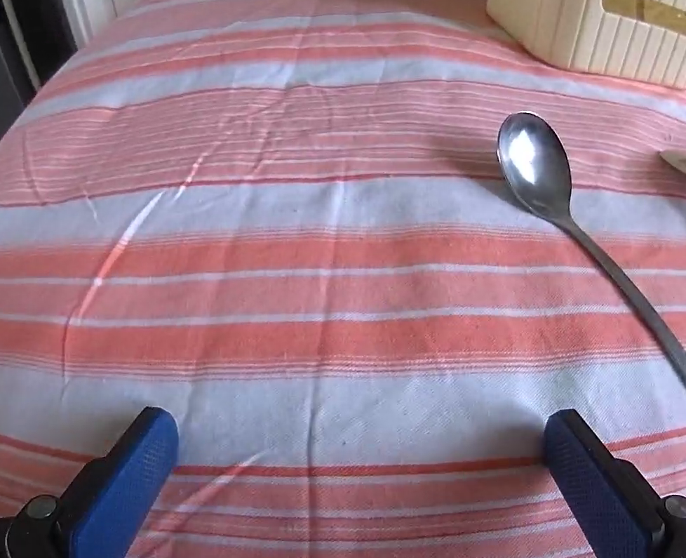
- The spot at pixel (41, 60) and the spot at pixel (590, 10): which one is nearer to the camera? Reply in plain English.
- The spot at pixel (590, 10) is closer to the camera.
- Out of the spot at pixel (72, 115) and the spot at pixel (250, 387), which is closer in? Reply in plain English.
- It looks like the spot at pixel (250, 387) is nearer.
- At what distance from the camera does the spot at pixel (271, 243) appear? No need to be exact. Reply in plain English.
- 15 cm, roughly.
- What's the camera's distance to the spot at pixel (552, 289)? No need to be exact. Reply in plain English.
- Estimated at 13 cm.
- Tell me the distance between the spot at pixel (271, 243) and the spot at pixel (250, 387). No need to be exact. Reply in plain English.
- Just about 5 cm.
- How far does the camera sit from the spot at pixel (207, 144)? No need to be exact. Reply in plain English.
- Depth: 18 cm.
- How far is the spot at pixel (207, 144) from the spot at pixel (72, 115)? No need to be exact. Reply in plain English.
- They're about 12 cm apart.
